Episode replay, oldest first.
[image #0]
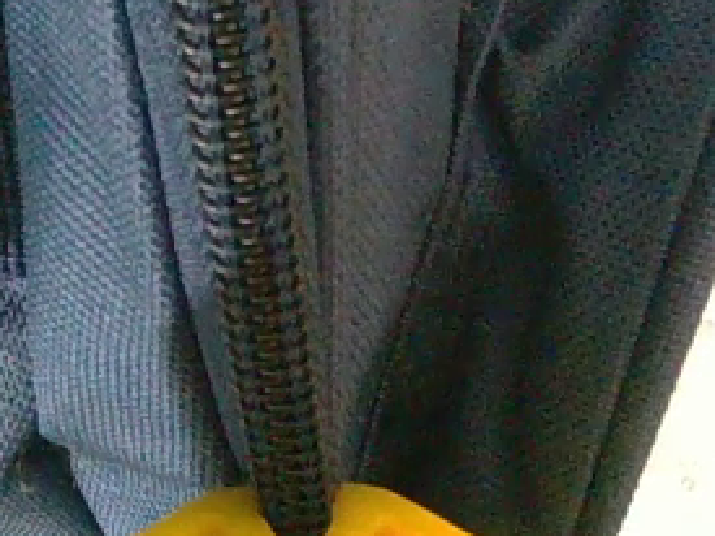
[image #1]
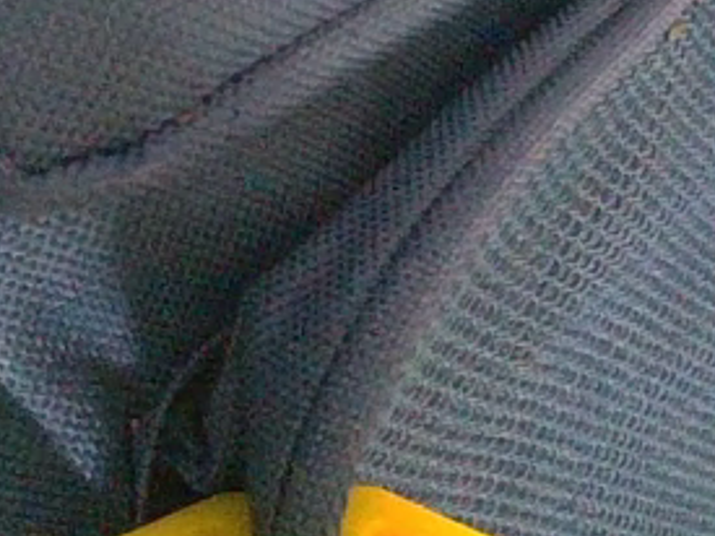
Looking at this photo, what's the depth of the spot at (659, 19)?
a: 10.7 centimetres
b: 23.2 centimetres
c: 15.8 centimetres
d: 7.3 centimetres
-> a
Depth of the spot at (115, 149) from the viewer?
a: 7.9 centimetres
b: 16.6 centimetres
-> a
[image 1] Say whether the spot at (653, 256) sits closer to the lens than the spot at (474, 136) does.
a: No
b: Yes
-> a
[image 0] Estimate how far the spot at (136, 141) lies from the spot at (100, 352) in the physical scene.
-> 2.3 centimetres
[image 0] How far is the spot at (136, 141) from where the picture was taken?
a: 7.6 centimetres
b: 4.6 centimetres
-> a
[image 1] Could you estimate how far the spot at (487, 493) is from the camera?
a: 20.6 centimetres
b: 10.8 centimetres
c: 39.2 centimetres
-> b
